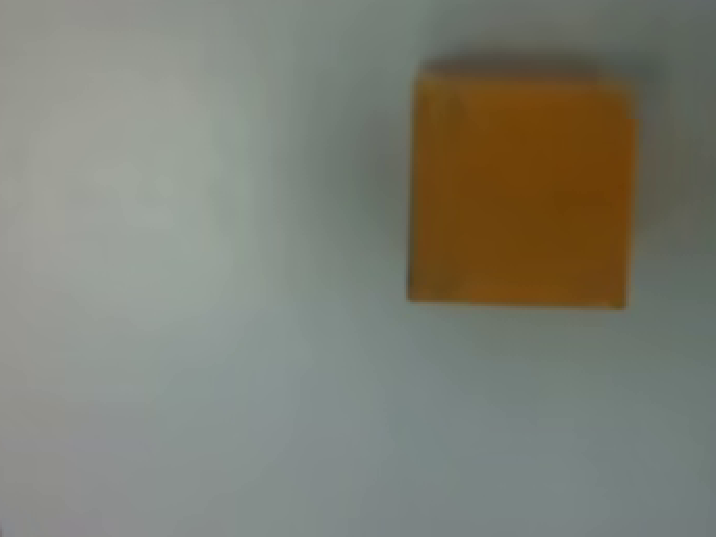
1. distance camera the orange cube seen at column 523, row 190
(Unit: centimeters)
~22.1 centimeters.
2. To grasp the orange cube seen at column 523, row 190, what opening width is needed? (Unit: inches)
~1.5 inches.
